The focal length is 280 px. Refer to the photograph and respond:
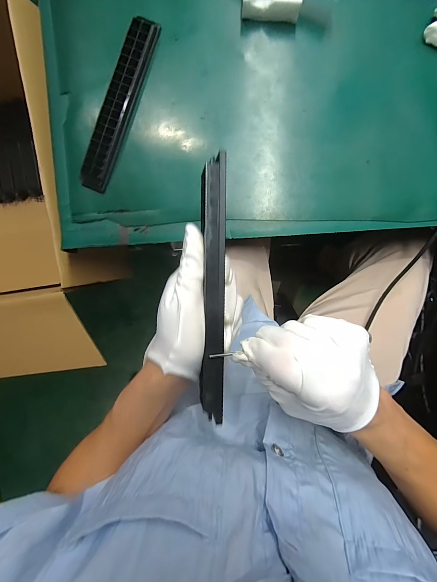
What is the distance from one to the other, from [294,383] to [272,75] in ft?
1.337

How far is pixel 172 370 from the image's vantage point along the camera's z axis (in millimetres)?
222

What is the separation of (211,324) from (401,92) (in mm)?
416

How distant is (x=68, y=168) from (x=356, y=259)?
516 millimetres

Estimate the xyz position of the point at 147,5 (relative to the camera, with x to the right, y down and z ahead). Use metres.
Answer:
(-0.094, -0.378, 0.367)

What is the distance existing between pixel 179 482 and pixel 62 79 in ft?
1.626

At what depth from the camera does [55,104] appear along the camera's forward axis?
384 mm

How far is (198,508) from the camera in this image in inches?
6.79

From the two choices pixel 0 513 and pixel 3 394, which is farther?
pixel 3 394

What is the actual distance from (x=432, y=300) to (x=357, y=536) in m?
0.900

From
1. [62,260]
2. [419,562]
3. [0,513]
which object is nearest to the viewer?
[419,562]

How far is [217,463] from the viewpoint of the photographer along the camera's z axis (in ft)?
0.683

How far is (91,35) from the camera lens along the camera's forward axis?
1.226 feet

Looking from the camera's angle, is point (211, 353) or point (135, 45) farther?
point (135, 45)

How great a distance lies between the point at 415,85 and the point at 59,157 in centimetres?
49.1

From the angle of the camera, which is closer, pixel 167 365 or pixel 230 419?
pixel 167 365

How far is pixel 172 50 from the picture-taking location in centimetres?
37.4

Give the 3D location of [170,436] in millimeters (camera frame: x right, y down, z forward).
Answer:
(-41, 123, 235)

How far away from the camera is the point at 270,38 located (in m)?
0.365

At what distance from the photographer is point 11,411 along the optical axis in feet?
4.356

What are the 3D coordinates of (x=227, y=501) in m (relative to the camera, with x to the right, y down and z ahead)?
(0.006, 0.139, 0.183)

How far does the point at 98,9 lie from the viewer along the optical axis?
0.369 meters

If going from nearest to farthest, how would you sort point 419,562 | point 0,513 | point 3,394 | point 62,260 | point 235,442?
1. point 419,562
2. point 0,513
3. point 235,442
4. point 62,260
5. point 3,394
